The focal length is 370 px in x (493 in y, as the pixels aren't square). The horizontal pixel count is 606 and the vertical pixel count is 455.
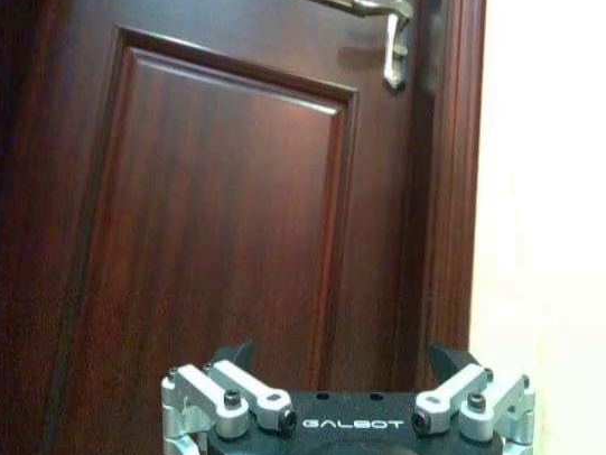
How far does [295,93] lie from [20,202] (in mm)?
473

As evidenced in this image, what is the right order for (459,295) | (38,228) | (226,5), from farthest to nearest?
(226,5) → (38,228) → (459,295)

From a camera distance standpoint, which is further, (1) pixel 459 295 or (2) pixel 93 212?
(2) pixel 93 212

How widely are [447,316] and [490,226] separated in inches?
5.81

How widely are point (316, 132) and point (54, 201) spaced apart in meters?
0.451

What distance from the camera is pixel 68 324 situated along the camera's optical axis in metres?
0.599

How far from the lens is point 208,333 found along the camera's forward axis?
629 millimetres

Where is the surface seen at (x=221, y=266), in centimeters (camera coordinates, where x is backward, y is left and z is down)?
(-64.3, 14.2, 5.0)

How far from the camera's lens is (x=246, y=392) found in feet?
0.467

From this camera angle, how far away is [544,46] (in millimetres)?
656

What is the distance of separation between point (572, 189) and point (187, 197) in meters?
0.692

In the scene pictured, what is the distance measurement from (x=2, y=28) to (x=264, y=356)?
55.0 centimetres

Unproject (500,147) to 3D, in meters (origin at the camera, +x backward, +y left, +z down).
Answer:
(-0.621, -0.348, -0.106)

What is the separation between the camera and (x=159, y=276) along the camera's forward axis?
24.72 inches

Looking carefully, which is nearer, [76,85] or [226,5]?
[76,85]

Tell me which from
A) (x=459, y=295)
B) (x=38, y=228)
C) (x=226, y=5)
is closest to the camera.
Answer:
(x=459, y=295)

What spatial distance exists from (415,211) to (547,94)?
295 mm

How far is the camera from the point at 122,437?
23.35 inches

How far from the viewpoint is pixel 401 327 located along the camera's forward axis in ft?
2.113

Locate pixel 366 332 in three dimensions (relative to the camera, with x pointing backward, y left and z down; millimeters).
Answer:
(-658, -117, 143)

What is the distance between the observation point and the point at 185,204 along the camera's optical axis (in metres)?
0.646

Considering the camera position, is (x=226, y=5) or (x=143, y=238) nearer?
(x=143, y=238)

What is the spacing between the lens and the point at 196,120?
2.178ft
